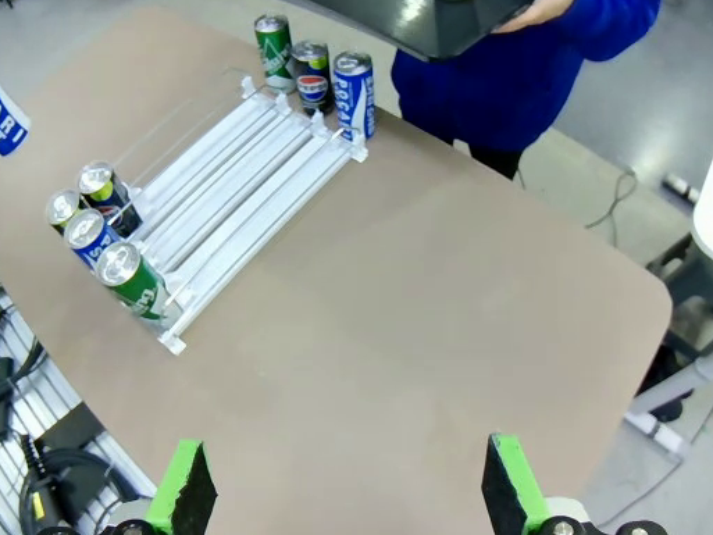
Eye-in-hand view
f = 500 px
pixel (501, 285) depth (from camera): 61 cm
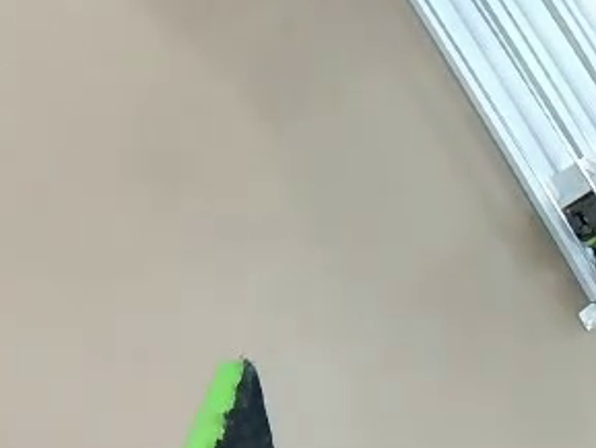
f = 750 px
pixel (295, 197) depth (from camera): 55 cm
